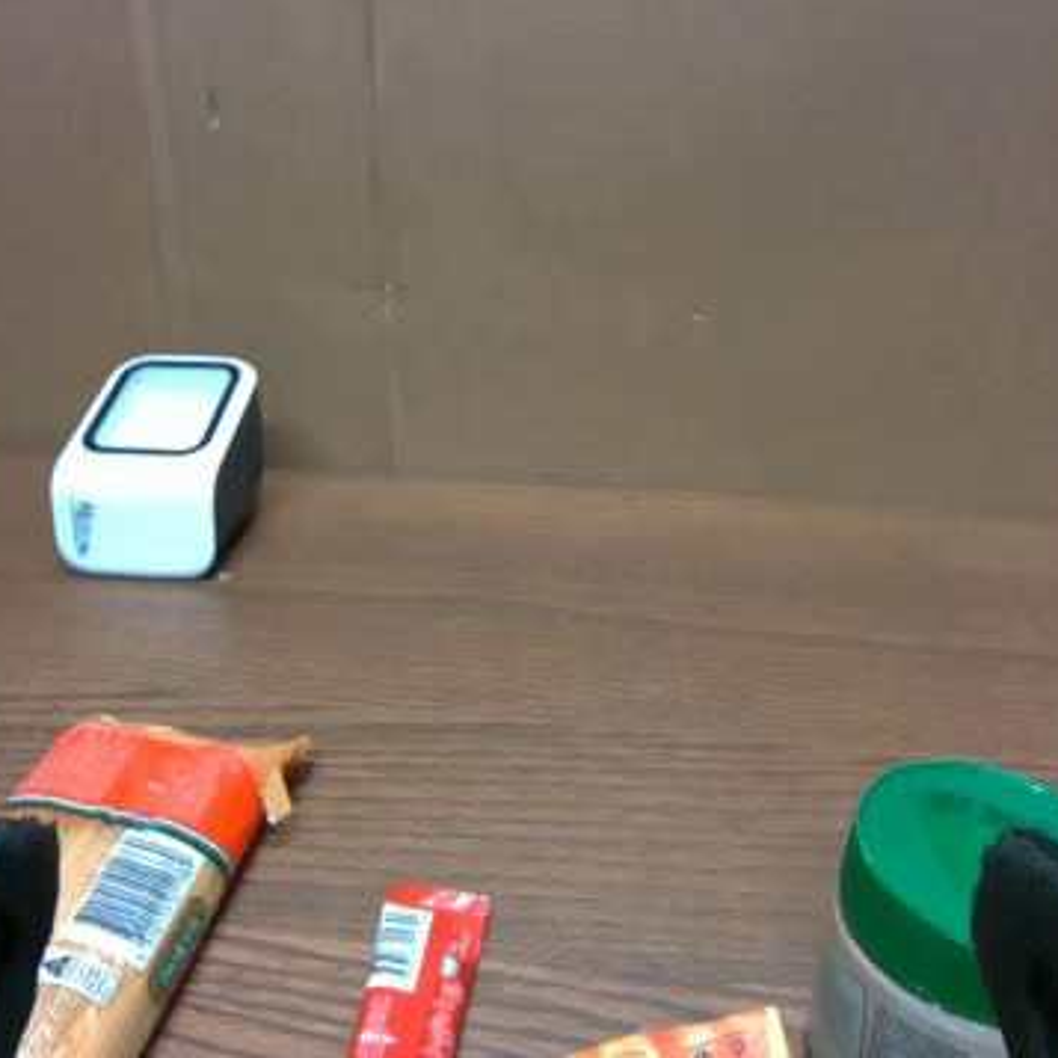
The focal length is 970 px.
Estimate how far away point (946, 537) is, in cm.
56.2
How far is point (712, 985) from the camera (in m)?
0.294
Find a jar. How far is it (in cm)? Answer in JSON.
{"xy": [899, 1003], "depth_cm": 22.4}
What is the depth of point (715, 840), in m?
0.347
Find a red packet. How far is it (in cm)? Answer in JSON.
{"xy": [431, 929], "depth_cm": 30.0}
